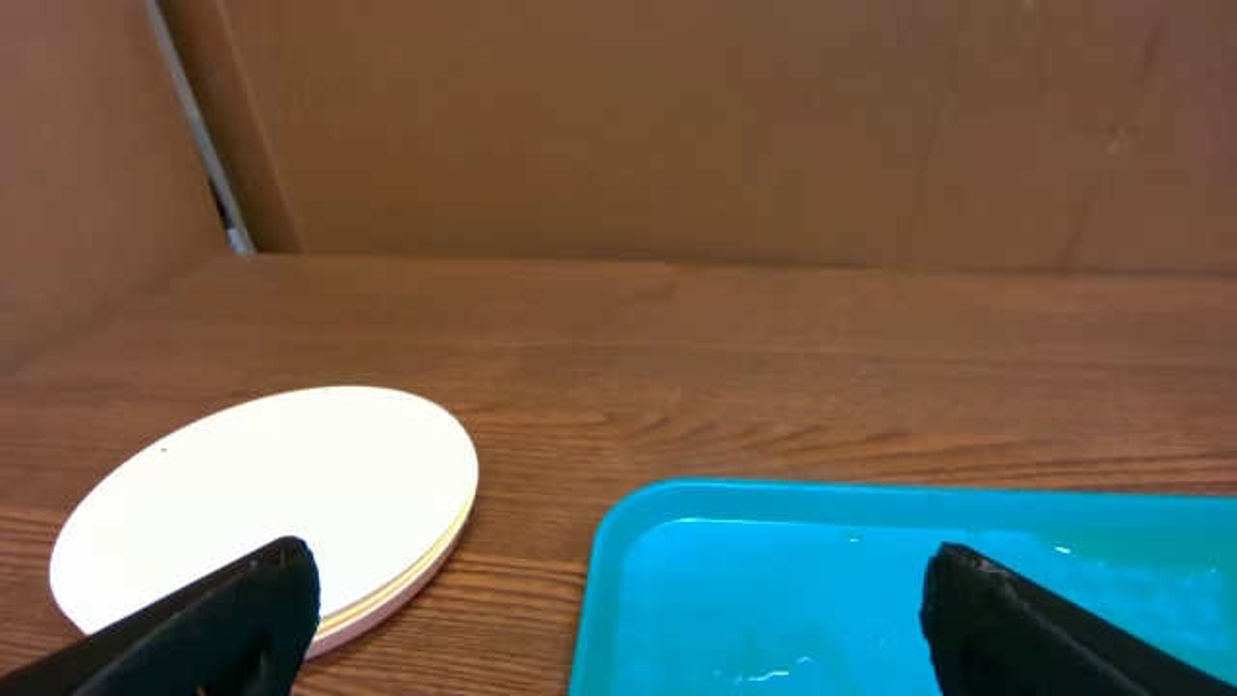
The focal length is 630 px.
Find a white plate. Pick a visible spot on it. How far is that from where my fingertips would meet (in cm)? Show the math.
Where the fingertips would meet: pixel (616, 573), depth: about 9.5 cm
White plate: pixel (333, 464), depth: about 36.0 cm
Ahead = object depth - fingertip depth = 36.0 - 9.5 = 26.5 cm
Right of the fingertips: about -16.6 cm
Down from the fingertips: about 3.2 cm
Distance = sqrt(ahead^2 + right^2 + down^2) = sqrt(26.5^2 + (-16.6)^2 + 3.2^2) = 31.4 cm
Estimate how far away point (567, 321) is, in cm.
52.3
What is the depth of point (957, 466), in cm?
35.8
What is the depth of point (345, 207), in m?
0.68
